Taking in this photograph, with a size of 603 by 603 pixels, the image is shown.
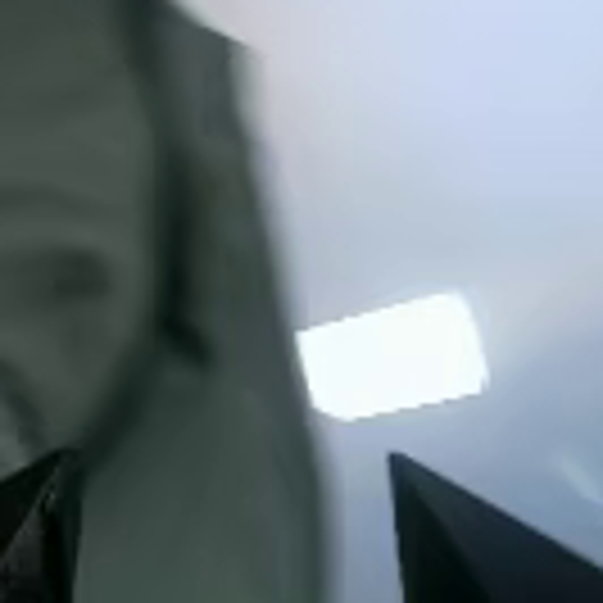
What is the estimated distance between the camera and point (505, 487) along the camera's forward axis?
0.29 metres

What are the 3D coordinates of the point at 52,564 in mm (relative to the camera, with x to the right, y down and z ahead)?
(-35, 37, 143)

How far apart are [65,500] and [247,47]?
17.0cm

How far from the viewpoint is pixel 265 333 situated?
11.91 inches

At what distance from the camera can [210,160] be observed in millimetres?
296

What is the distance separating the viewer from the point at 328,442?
1.001 ft

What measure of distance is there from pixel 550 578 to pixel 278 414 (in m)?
0.19

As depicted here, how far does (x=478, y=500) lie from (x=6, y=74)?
8.43 inches

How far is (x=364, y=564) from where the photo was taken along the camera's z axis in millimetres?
310

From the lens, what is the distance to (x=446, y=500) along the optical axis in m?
0.14

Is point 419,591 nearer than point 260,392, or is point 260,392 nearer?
point 419,591

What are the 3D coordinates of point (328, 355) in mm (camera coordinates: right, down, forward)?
(8, 16, 299)

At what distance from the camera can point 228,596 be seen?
0.32 metres

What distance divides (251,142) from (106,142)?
0.04 m

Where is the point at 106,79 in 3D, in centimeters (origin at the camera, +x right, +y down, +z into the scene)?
(-5.6, -6.4, 29.8)

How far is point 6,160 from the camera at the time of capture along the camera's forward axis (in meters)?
0.30

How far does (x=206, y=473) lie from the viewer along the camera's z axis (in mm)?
311

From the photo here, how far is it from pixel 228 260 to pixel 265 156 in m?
0.03

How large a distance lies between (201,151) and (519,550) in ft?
0.63
